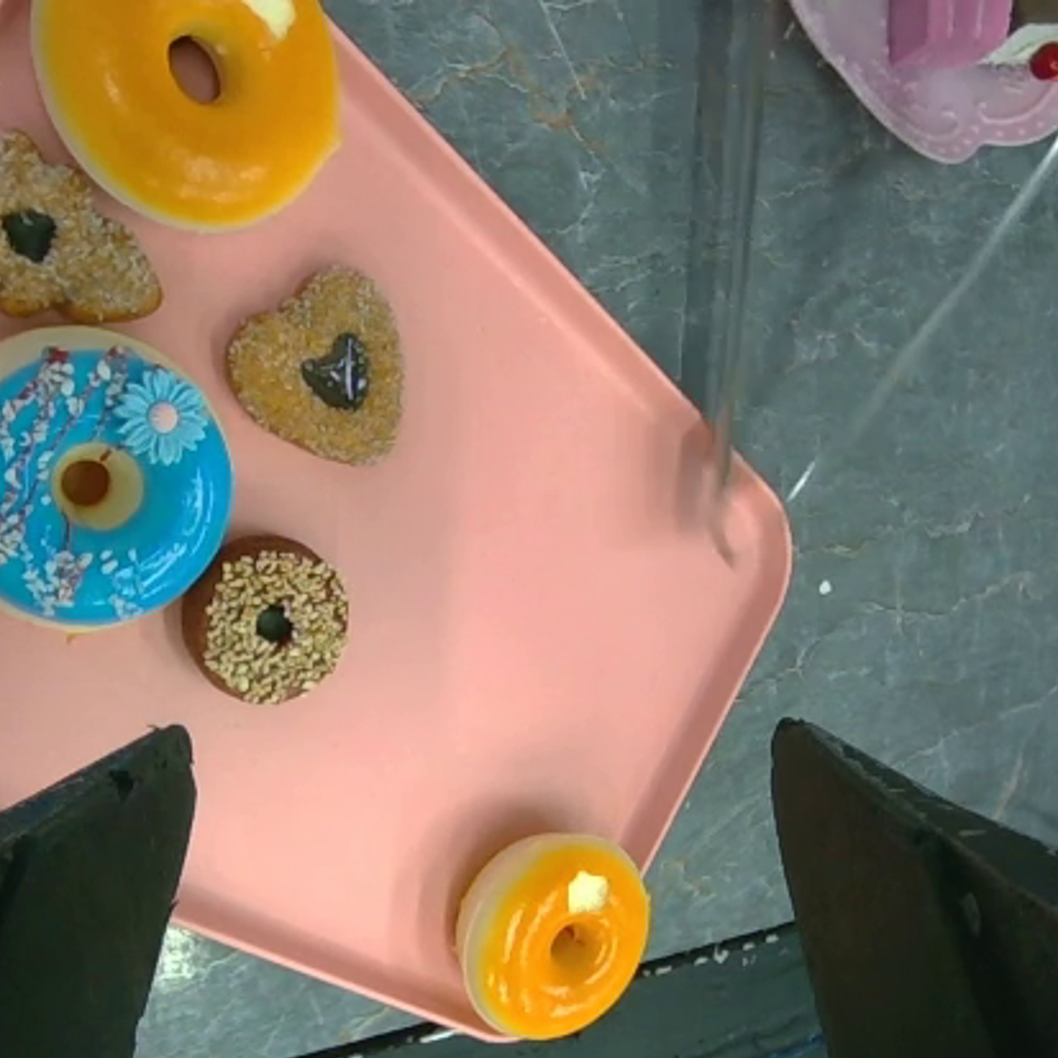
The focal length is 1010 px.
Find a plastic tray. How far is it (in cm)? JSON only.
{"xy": [559, 639], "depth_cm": 34.2}
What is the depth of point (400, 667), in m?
0.308
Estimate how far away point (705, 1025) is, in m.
0.421
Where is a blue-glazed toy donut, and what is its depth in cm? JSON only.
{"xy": [75, 467], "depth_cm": 23.5}
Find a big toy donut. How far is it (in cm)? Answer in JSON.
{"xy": [216, 165], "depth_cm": 22.4}
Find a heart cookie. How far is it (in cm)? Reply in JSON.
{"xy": [313, 365], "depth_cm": 26.6}
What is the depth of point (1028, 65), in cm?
41.0
